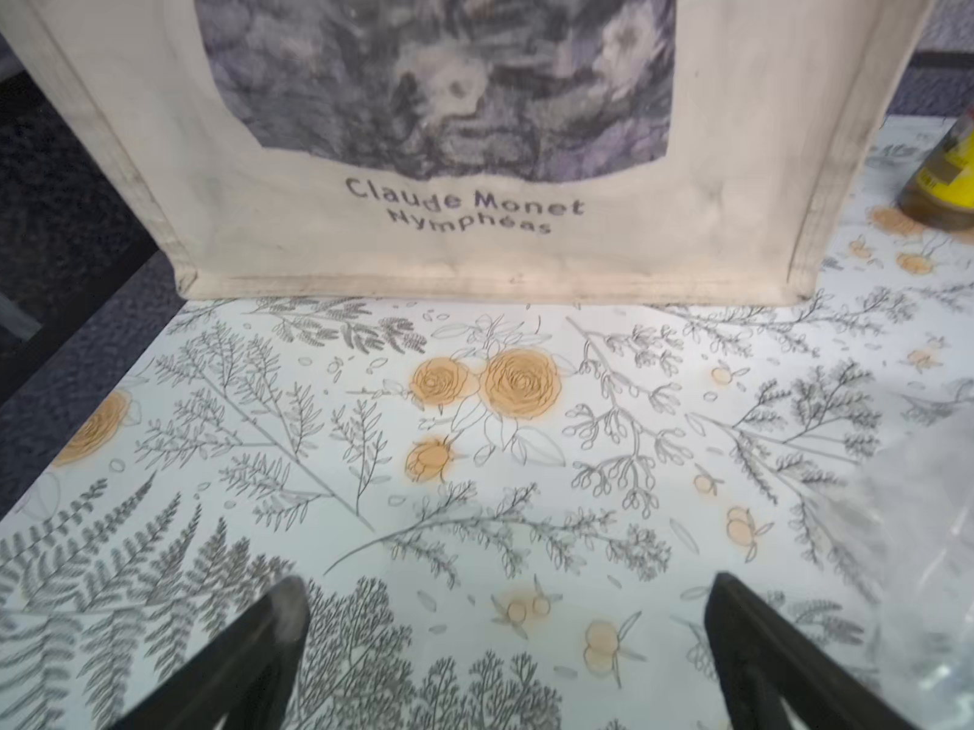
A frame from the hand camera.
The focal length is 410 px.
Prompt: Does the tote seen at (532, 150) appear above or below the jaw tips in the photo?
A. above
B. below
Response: A.

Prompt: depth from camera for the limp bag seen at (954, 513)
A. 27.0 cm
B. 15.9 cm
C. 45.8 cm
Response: B.

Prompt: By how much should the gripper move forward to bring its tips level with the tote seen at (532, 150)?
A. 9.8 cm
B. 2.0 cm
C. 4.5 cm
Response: A.

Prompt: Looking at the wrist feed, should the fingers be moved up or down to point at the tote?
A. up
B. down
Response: A.

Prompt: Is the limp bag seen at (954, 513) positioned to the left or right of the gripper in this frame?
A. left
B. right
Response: B.

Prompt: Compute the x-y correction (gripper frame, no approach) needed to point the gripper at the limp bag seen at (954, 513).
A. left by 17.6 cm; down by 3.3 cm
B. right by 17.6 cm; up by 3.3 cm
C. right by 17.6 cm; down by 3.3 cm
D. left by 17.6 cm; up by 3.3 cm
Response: C.

